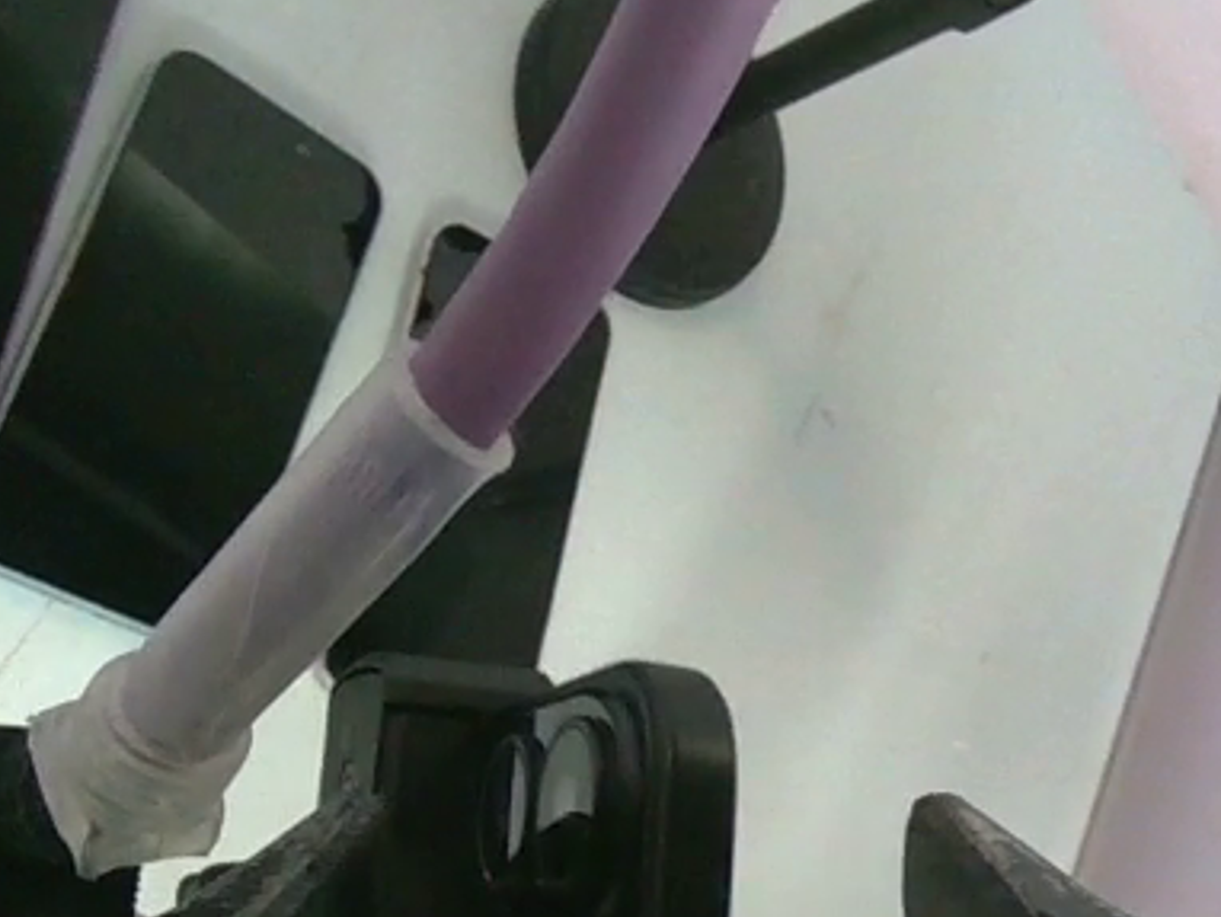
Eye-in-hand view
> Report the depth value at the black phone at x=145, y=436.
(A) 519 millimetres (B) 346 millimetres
(B)
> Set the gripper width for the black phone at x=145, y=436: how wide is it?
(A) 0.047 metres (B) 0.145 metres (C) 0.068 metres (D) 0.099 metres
(C)
